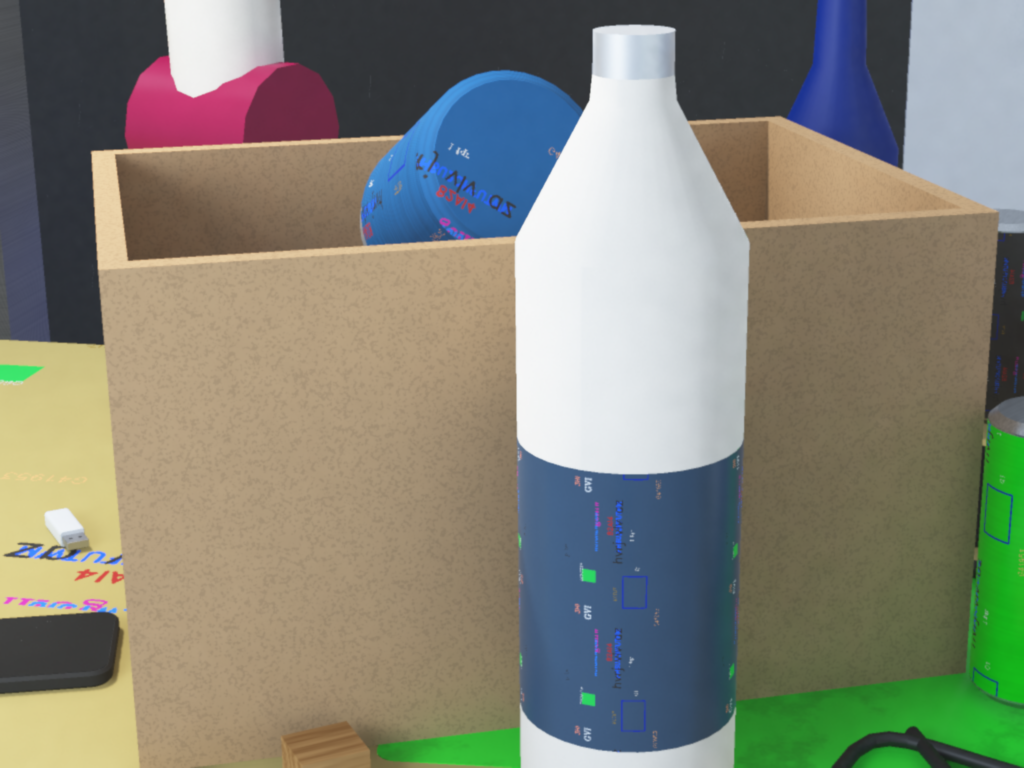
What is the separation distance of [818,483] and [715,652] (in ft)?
0.420

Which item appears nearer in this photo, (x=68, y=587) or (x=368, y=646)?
(x=368, y=646)

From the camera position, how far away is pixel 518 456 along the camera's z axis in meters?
0.704

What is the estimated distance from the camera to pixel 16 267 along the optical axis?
7.140ft

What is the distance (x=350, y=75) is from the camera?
3.526 metres

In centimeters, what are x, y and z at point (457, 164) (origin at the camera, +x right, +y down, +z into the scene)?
(-2.4, -9.7, 79.6)

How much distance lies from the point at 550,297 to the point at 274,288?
4.88 inches

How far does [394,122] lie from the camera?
360.5cm

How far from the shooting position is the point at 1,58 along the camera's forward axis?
6.931ft

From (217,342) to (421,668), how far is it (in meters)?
0.172

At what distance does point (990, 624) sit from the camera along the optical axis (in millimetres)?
809

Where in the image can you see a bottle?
(630, 432)

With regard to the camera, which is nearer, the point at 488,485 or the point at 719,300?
the point at 719,300

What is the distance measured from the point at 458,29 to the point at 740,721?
2961 millimetres

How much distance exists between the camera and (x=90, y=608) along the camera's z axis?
3.041 ft

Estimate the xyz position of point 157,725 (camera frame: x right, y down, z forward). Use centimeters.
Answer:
(-14.9, 14.4, 76.2)

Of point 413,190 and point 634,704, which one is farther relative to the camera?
point 413,190

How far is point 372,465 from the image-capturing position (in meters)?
0.749
